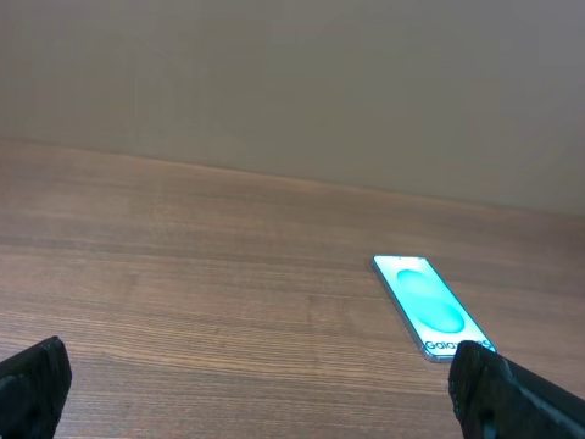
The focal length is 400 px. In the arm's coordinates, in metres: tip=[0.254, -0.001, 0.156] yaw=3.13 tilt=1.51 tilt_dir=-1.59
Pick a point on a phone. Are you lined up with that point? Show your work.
Phone: at (440, 322)
Where the gripper would land if lowered straight down: below the picture
Gap right in the picture: about 0.193 m
Gap up in the picture: about 0.211 m
Picture right, in the arm's axes = (cos(yaw), sin(yaw)) = (cos(3.13), sin(3.13)) = (-1.000, 0.012)
Picture up, in the arm's axes = (-sin(yaw), cos(yaw)) = (-0.012, -1.000)
Move = gap right * picture right + gap up * picture up = 0.193 * (-1.000, 0.012) + 0.211 * (-0.012, -1.000) = (-0.196, -0.209) m
Goal = tip + move = (0.254, -0.001) + (-0.196, -0.209) = (0.058, -0.210) m
Length of the move = sqrt((-0.196)^2 + (-0.209)^2) = 0.287 m
Lined up (within 0.02 m)? 0.287 >= 0.02, so no
